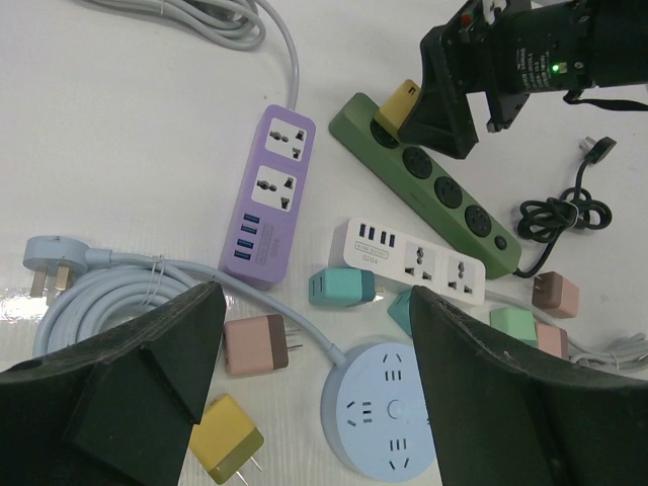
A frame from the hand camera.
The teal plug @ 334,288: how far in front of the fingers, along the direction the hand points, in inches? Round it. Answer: The teal plug @ 334,288: 4 inches.
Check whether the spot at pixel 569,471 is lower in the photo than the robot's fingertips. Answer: Yes.
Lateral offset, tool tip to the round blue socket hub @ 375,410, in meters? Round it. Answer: For the round blue socket hub @ 375,410: 0.04 meters right.
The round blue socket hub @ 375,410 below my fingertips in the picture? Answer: Yes.
